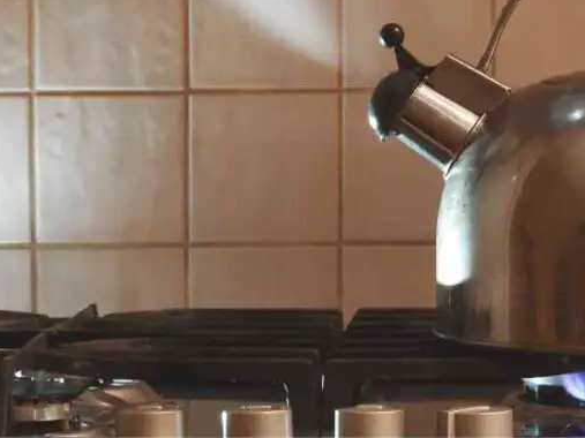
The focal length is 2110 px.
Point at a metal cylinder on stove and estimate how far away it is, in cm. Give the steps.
Position in the image: (474, 423)
Edge pixels: (437, 423), (511, 422)
Apparent size = sqrt((511 - 437)^2 + (423 - 422)^2) = 74 px
Real size: about 3.7 cm
Depth = focal length * real size / apparent size = 2110 * 3.7 / 74 = 105.5 cm
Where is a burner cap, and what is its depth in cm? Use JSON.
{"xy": [23, 395], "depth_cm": 115.3}
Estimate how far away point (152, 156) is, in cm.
146.5
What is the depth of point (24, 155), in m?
1.47
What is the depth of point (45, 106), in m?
1.47
